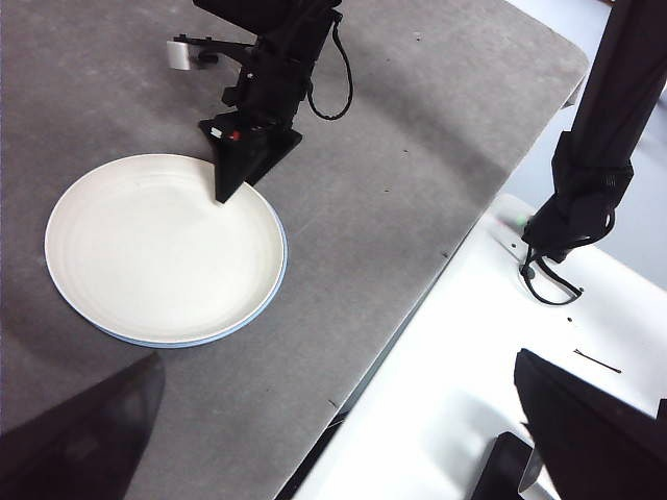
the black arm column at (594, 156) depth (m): 0.471
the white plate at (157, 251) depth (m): 0.457
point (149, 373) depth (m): 0.113
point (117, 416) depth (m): 0.100
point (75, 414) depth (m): 0.090
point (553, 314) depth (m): 0.539
